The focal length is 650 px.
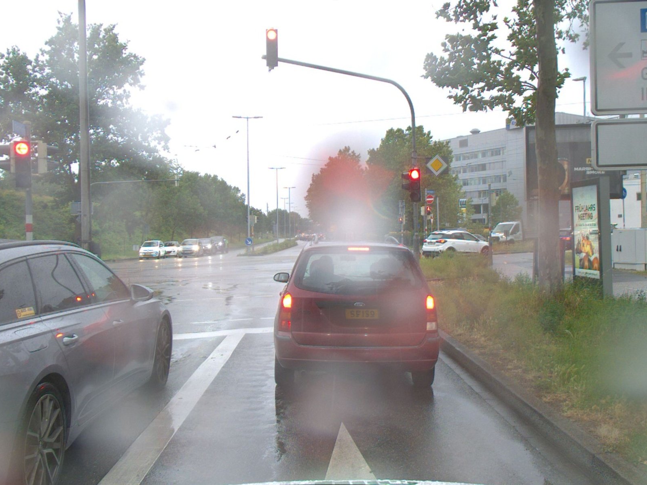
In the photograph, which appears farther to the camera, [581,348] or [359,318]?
[581,348]

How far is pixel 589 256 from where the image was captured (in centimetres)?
695

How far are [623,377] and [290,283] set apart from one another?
330cm

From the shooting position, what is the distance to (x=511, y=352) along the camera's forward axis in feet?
25.6

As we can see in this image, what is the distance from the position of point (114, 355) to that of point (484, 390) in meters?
4.09

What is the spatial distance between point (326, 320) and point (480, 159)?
8.24 feet

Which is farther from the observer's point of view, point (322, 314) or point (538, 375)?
point (538, 375)

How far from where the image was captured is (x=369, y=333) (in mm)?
6057

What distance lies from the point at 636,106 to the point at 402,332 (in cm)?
335

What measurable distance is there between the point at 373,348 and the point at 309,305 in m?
0.71

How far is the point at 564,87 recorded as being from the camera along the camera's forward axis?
22.8 feet

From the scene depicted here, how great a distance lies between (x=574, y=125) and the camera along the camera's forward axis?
693cm

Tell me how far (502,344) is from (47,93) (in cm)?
6468

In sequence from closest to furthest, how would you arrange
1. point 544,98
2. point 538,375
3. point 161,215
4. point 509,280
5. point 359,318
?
1. point 359,318
2. point 538,375
3. point 544,98
4. point 509,280
5. point 161,215

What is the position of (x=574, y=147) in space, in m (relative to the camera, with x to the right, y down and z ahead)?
(2.70, -0.97, 6.97)

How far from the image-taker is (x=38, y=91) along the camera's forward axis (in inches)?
2407

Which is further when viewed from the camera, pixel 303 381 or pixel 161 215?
pixel 161 215

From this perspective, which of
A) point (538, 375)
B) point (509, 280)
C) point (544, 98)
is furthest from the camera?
point (509, 280)

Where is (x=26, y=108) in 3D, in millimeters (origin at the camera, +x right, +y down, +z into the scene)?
(-27169, -11727, 60101)

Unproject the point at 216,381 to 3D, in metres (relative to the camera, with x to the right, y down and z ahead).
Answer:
(-0.96, 1.20, 5.91)

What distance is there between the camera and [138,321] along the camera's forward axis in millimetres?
5552

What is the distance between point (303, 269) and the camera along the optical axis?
6199 mm

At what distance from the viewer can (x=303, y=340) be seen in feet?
20.0
